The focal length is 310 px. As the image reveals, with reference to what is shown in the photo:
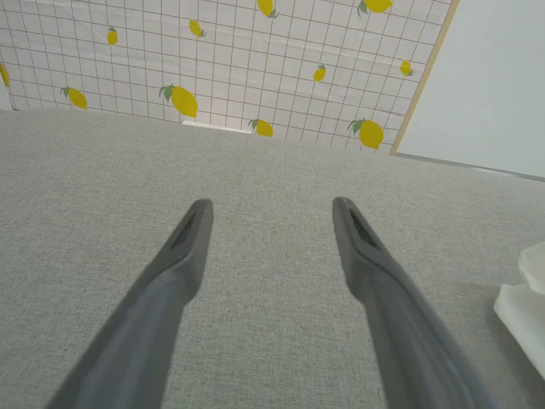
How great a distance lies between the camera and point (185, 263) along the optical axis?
8.6 cm

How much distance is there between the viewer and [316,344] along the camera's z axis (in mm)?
210

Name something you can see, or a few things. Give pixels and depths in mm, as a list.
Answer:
- lemon-print wall (212,52): 838 mm

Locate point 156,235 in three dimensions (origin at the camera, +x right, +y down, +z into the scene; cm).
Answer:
(-9.9, 2.6, 26.0)

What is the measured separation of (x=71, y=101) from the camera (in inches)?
36.47

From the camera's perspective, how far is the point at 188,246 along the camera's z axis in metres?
0.090

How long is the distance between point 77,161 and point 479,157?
1360 millimetres

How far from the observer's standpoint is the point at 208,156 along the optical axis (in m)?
0.376

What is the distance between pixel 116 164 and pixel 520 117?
135.5 cm

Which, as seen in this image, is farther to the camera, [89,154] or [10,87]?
[10,87]

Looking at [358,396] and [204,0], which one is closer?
[358,396]

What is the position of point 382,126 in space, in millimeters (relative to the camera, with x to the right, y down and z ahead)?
(344, -247, 960)

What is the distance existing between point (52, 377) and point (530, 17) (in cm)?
136.5

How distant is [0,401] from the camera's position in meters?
0.154

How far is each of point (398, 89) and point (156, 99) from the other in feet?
2.412

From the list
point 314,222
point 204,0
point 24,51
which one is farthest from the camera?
point 24,51

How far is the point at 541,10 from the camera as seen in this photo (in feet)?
2.930

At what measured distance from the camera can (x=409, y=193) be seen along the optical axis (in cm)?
37.8
